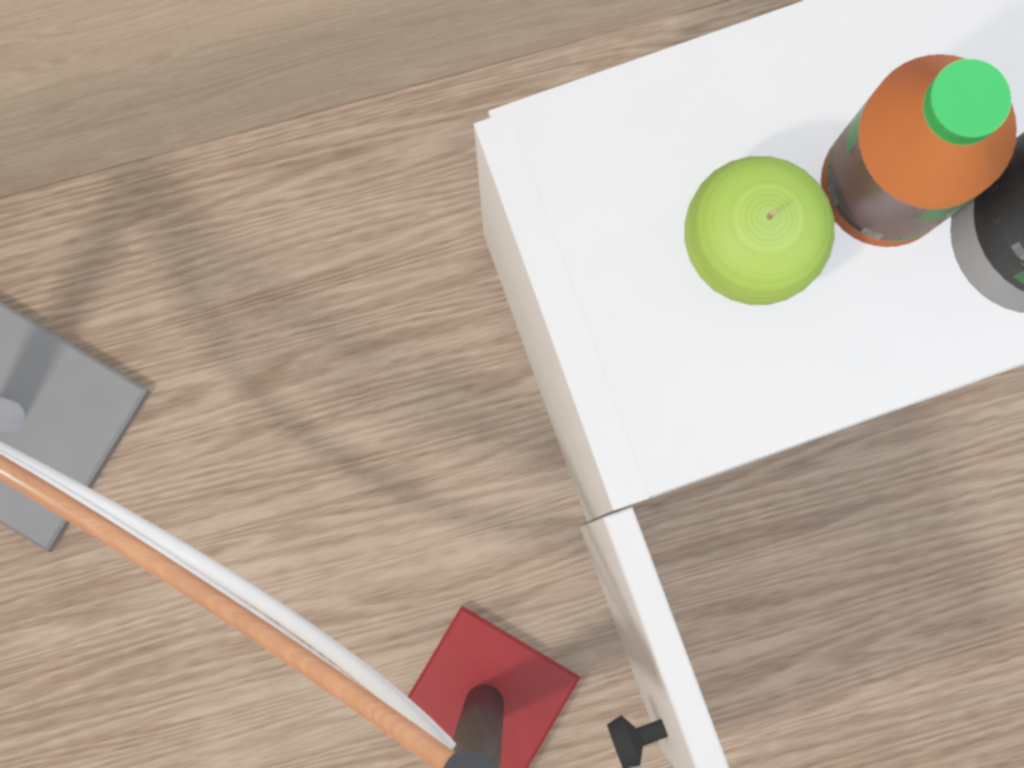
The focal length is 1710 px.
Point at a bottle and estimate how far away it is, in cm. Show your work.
Position in the image: (920, 149)
Edges: (868, 98), (970, 200)
Span in pixels = √((970 − 868)² + (200 − 98)²) = 144 px
Actual span ≈ 5.7 cm
Depth = focal length × actual span / span in pixels = 1710 × 5.7 / 144 = 67.7 cm
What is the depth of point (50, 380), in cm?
103.2
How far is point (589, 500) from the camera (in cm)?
93.4
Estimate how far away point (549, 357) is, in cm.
84.0
